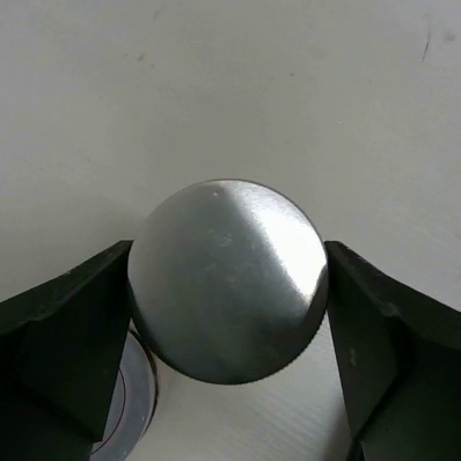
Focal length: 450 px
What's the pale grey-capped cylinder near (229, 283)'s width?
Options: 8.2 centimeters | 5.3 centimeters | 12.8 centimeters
5.3 centimeters
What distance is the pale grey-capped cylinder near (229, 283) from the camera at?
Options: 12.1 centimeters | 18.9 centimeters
12.1 centimeters
